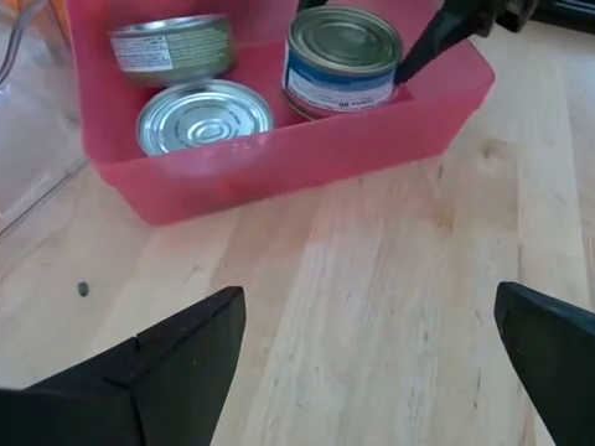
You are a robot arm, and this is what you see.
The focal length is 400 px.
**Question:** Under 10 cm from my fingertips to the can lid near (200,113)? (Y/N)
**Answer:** N

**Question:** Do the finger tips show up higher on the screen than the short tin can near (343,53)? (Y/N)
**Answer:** N

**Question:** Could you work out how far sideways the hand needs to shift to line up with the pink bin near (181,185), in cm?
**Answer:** 9.5 to the left

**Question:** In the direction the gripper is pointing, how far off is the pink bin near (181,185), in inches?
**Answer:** 4.9

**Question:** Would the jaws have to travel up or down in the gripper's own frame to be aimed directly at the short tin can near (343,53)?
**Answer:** up

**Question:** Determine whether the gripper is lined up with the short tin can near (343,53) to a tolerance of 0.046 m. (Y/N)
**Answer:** N

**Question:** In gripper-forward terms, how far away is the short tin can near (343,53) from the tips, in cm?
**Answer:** 18.9

